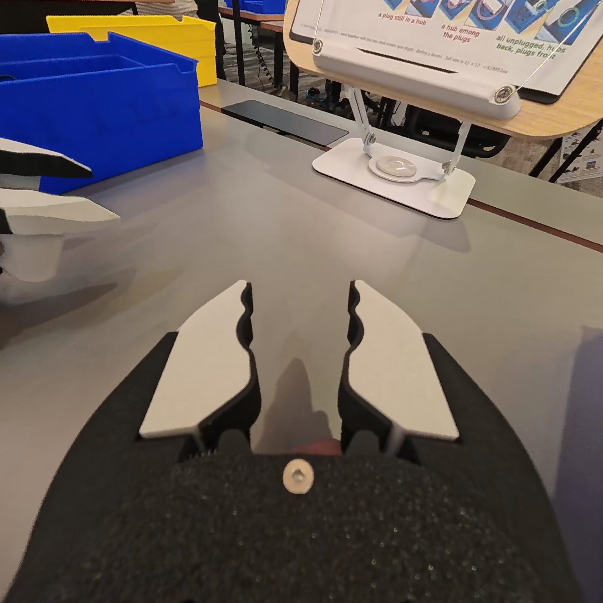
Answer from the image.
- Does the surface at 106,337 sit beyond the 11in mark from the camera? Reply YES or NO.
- NO
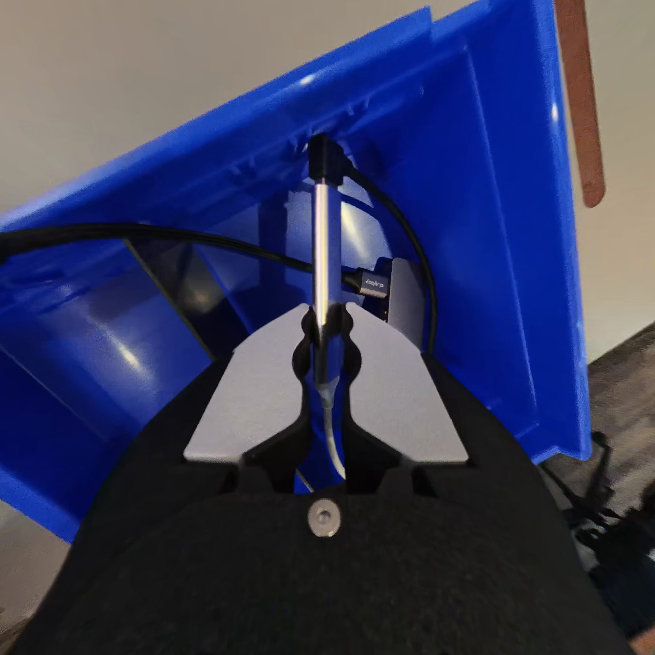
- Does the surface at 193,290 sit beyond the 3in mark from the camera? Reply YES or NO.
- YES
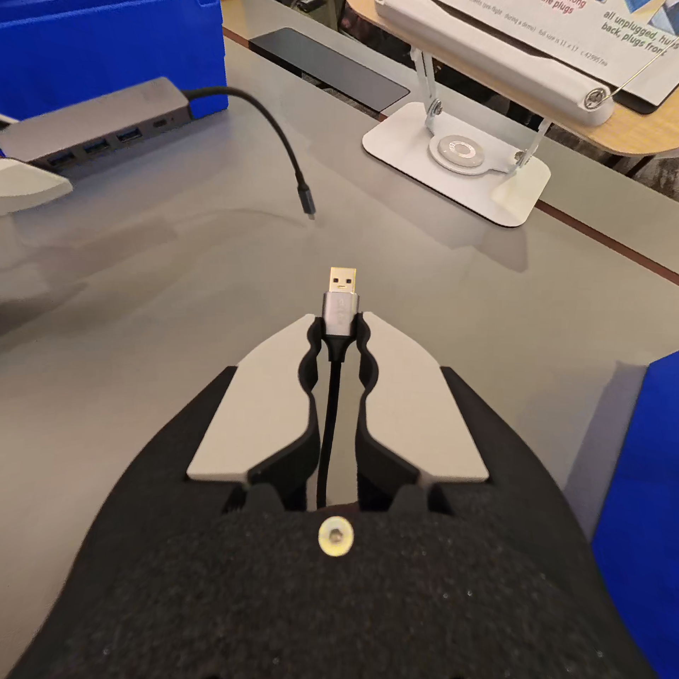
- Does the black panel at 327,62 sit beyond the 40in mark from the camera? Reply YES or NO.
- NO
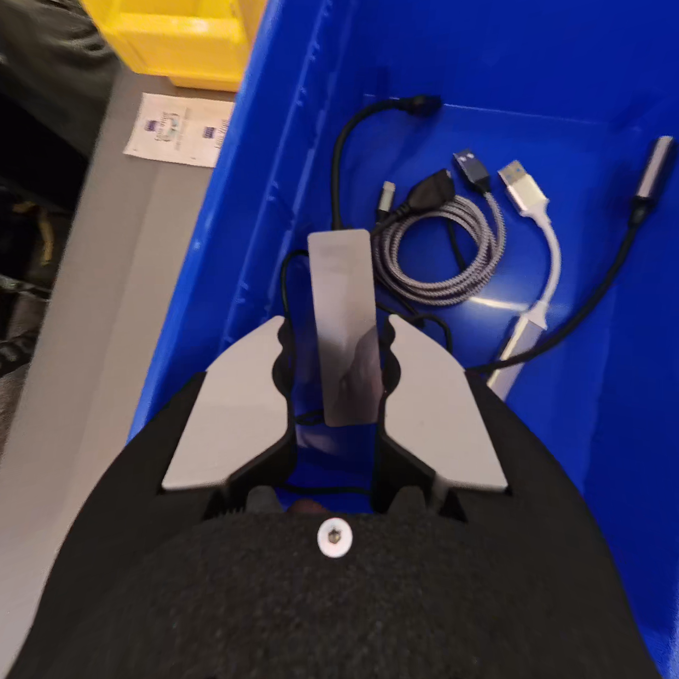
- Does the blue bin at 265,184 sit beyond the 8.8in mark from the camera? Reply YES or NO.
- NO
